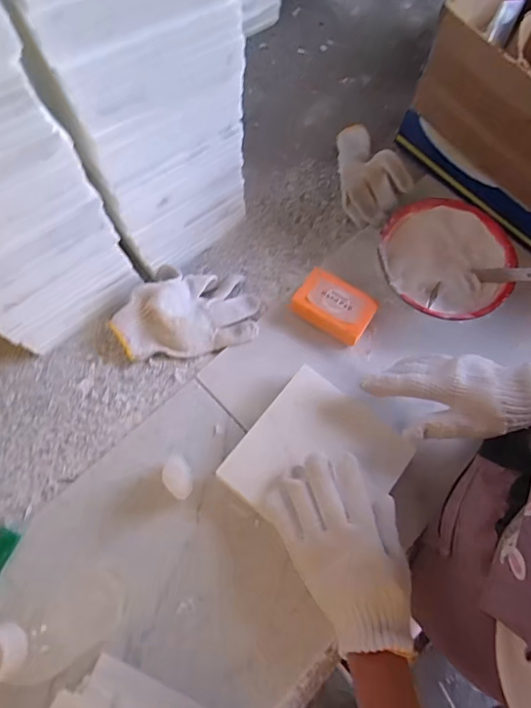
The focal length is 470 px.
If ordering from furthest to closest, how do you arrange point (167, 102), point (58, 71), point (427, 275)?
point (427, 275)
point (167, 102)
point (58, 71)

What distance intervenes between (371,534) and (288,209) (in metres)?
0.438

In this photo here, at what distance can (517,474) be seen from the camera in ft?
1.307

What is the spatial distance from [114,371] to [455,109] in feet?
1.679

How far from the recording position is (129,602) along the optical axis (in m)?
0.467

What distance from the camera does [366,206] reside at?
0.617 metres

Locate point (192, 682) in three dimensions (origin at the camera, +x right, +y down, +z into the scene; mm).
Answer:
(-70, 317, 458)

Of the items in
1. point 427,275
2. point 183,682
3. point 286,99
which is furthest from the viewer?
point 286,99

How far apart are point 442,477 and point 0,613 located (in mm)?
473

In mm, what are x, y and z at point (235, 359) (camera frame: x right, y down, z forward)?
(-35, 6, 563)

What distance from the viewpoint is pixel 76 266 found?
0.497 meters

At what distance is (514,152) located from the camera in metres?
0.506

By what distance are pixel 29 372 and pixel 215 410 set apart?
9.06 inches

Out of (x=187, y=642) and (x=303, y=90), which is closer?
(x=187, y=642)

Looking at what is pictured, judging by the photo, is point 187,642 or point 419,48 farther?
point 419,48

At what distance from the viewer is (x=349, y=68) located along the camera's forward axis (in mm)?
722

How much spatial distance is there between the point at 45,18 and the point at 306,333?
1.270 ft

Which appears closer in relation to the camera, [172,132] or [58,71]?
[58,71]

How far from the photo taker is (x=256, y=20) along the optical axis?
73.3cm

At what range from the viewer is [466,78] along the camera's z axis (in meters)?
0.484

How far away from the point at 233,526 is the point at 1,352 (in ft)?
1.149

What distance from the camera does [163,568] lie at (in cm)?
48.6

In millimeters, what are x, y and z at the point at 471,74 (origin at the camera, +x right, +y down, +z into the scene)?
(217, -295, 475)
